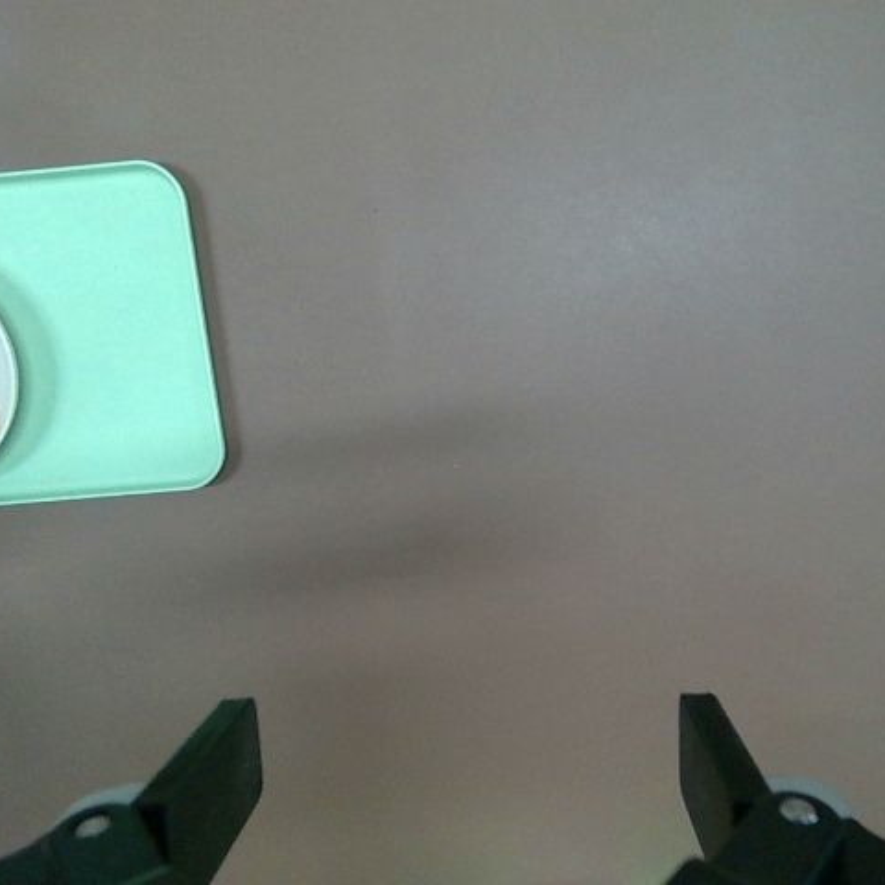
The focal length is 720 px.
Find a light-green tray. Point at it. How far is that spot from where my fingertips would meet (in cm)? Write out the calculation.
Where the fingertips would meet: at (470, 705), depth ≈ 16.4 cm
Light-green tray: at (80, 257), depth ≈ 57.3 cm
Forward = object depth - fingertip depth = 57.3 - 16.4 = 40.9 cm
Right of the fingertips ≈ -34.3 cm
Down from the fingertips ≈ -21.2 cm
Straight-line distance = √(forward² + right² + down²) = √(40.9² + (-34.3)² + (-21.2)²) = 57.4 cm
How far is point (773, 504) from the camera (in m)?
0.601
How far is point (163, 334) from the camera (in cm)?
58.3
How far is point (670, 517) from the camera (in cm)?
60.5
